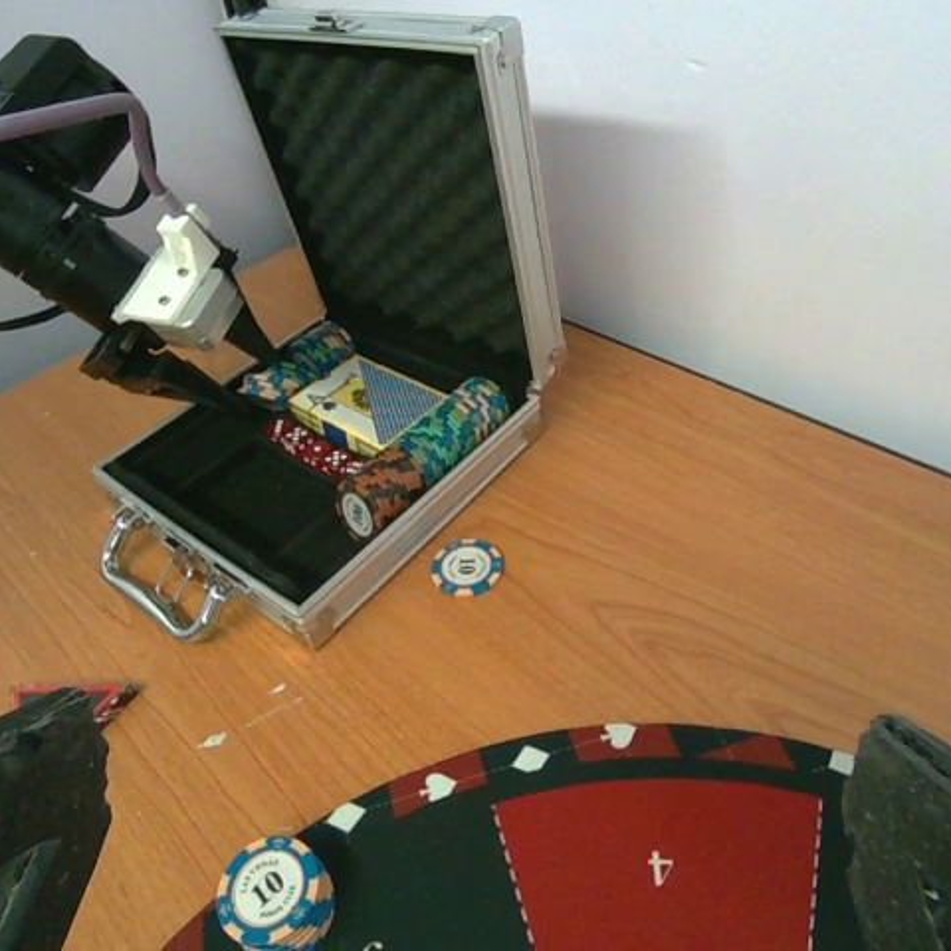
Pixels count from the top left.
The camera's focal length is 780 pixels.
Which horizontal direction does the handle at x=189, y=629 take toward the chip at x=466, y=569 in this image, right or left?
=> right
On screen, must the chip at x=466, y=569 move down or up to reach the case at x=391, y=119?
=> up
Considering only the image, should the case at x=391, y=119 be slid left or right to align with the gripper?
=> right
To land on the case at x=391, y=119, should the handle at x=189, y=629 move up or down on screen?
=> up
moving the gripper 30 centimeters forward: do the fingertips end up past the case at x=391, y=119?
=> No
If the gripper moves 20 centimeters straight forward, do its fingertips overshoot the position level with the chip at x=466, y=569?
=> No
Does a forward translation of 10 centimeters carry the gripper's fingertips past the point level with the handle at x=189, y=629?
=> No
